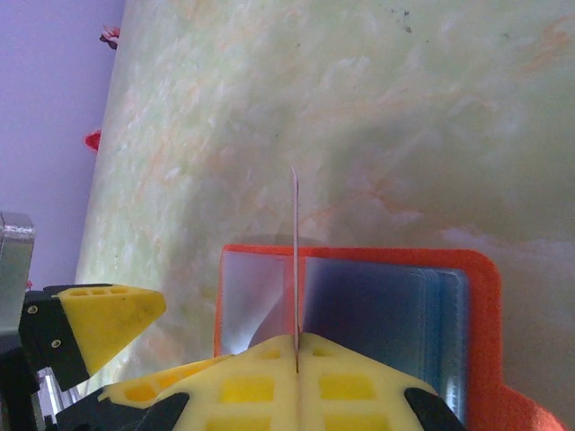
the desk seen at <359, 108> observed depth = 14.4 centimetres
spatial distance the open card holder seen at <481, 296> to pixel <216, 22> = 25.9 centimetres
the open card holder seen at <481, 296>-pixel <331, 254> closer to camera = the open card holder seen at <481, 296>
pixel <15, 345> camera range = 15.0 centimetres
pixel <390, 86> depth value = 13.3 centimetres
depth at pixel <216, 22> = 26.1 centimetres
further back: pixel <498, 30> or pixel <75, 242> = pixel <75, 242>
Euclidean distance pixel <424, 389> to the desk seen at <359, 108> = 11.1 centimetres
